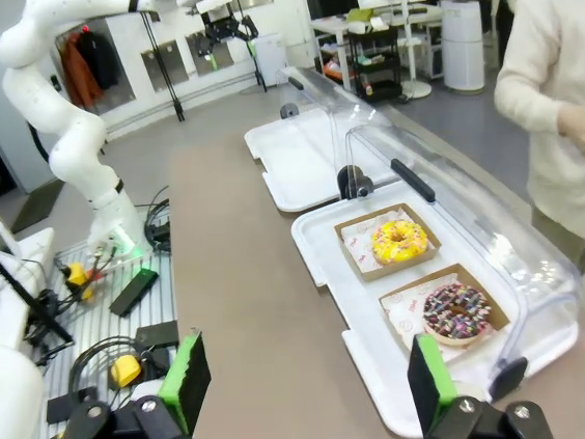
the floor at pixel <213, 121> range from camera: 351.8 cm
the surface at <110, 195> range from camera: 94.2 cm
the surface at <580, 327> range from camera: 41.6 cm
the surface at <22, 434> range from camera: 27.5 cm
